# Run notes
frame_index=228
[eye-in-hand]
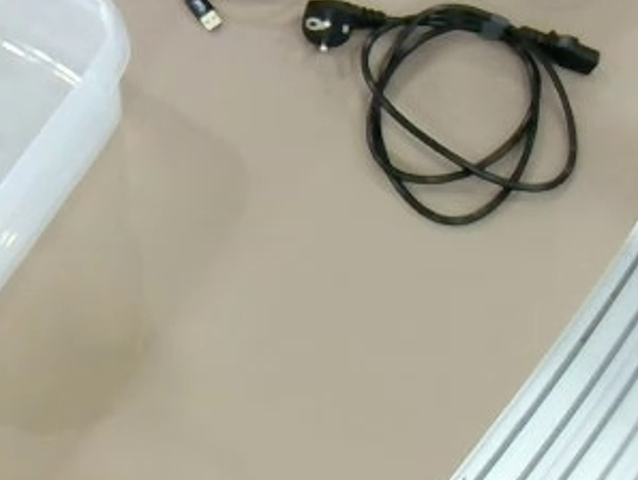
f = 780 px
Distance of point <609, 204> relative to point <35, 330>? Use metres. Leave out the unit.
0.418
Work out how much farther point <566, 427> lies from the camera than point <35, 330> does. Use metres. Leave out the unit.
0.155
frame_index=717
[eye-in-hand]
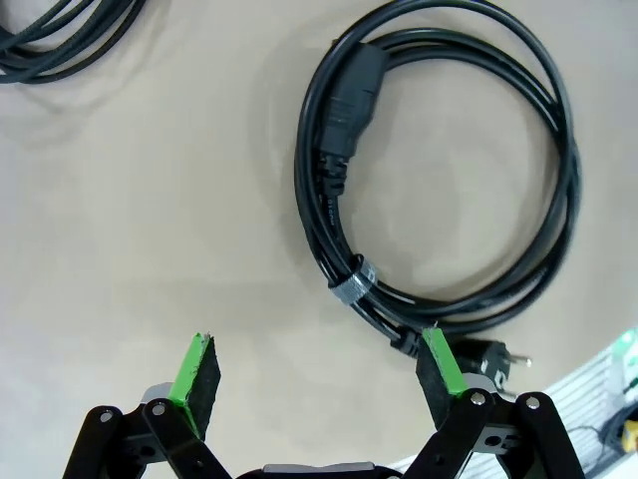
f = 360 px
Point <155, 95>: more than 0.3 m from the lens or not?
no
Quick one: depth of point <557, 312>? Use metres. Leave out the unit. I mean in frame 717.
0.190
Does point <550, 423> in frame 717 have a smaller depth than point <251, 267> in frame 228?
yes
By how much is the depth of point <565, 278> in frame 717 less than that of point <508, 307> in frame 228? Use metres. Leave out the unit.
0.339
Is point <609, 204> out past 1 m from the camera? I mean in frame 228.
no
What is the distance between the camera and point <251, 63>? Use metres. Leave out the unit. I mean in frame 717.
0.140
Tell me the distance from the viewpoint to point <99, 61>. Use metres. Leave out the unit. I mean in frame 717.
0.133
